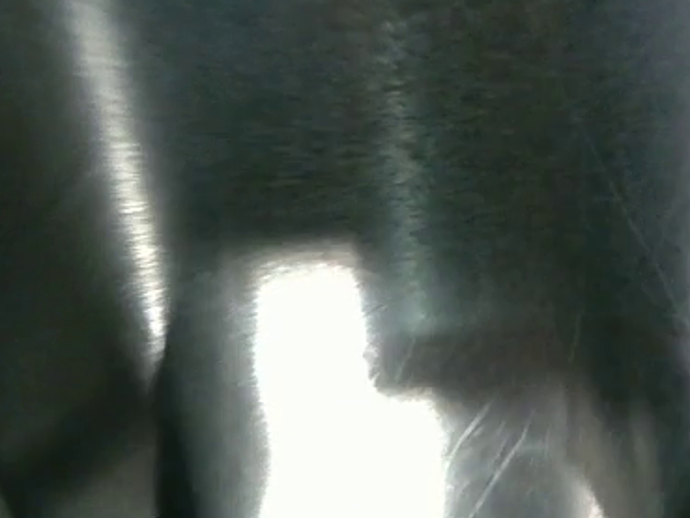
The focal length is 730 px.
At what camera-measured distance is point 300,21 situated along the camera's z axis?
69mm

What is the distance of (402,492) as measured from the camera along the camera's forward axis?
0.306ft

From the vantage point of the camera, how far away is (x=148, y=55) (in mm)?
72

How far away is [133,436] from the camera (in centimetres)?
9.3

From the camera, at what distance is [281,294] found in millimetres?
82

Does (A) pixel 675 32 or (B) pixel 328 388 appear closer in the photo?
(A) pixel 675 32

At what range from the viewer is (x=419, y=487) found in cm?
9.2

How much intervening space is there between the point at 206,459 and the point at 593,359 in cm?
5.0

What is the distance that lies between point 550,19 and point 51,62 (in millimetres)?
47

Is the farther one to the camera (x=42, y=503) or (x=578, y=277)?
(x=42, y=503)

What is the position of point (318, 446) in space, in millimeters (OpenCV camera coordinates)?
(-3, 23, 91)

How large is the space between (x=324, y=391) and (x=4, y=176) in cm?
4.1

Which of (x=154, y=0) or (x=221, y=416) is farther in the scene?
(x=221, y=416)

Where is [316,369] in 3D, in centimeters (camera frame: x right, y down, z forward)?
(-0.3, 1.3, 8.6)

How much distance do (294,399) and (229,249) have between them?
0.020 meters

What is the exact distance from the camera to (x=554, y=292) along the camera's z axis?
0.257ft

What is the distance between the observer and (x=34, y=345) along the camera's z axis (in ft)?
0.291

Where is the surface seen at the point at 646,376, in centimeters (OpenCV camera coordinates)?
(3.5, 1.4, 8.2)

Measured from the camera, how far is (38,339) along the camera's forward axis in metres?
0.088
